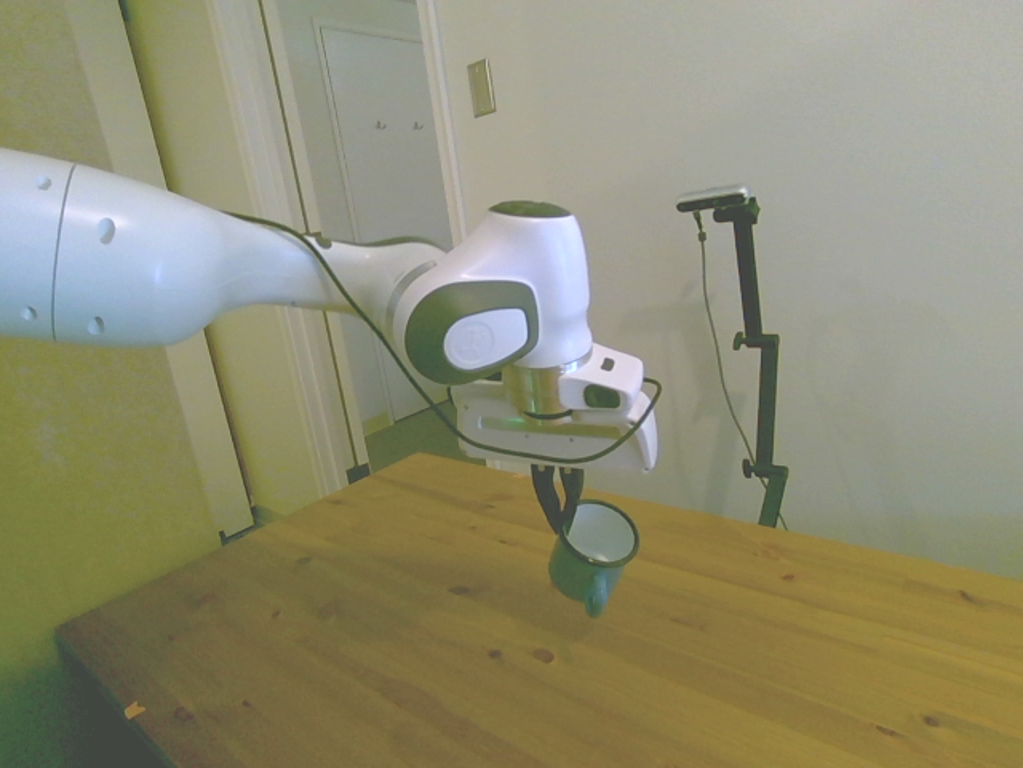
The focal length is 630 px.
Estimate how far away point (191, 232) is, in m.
0.391
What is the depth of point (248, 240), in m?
0.472
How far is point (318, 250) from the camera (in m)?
0.529
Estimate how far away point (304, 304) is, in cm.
54.4
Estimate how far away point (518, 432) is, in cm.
62.0
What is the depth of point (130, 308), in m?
0.373
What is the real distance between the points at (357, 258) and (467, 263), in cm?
12.0
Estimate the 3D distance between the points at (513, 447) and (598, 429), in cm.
9.0
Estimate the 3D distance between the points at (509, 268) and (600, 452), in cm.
20.6
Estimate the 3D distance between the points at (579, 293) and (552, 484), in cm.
21.5
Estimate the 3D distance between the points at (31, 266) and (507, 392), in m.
0.361
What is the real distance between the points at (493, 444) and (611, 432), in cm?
12.2
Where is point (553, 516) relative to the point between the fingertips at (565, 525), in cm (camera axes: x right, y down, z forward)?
-1.3, -1.4, -1.6
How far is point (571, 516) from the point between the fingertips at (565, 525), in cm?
2.9
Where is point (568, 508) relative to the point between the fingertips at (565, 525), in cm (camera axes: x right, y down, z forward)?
0.1, -2.4, -2.8
